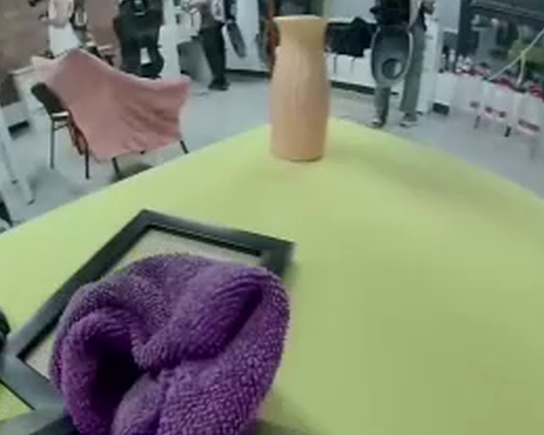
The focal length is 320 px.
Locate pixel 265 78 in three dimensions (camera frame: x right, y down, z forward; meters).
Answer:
(-0.002, -1.866, 4.356)

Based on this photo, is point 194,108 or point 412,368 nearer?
point 412,368

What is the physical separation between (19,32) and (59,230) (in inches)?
170.14

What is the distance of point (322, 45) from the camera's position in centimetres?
28.4

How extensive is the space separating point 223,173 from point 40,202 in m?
1.991

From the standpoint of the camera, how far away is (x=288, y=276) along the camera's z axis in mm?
203

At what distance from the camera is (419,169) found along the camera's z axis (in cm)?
34.1

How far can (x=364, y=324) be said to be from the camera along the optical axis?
0.587 feet

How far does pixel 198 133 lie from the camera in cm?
267.7

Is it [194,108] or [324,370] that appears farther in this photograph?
[194,108]

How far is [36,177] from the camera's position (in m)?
1.985

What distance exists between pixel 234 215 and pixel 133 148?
1.523 meters

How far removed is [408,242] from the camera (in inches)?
9.52

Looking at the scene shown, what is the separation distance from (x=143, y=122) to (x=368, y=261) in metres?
1.579

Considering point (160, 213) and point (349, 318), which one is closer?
point (349, 318)

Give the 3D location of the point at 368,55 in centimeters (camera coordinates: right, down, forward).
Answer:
(115.6, -175.9, 361.9)

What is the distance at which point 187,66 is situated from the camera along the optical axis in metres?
4.411

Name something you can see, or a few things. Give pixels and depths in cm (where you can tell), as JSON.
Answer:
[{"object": "purple cloth", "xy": [164, 377]}, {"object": "tan vase", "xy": [299, 85], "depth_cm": 29.0}]
